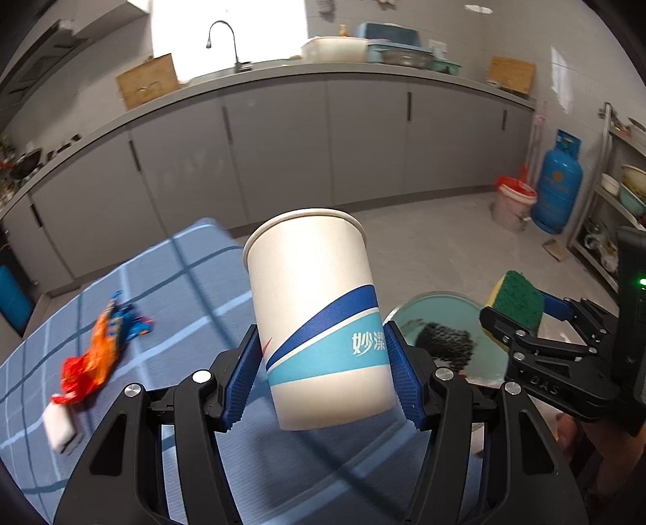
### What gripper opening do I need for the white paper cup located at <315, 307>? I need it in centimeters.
About 4.9 centimeters

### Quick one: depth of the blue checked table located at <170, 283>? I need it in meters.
About 0.296 meters

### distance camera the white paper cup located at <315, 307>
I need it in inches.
About 3.5 inches

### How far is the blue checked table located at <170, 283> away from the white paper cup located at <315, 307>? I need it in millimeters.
About 290 millimeters

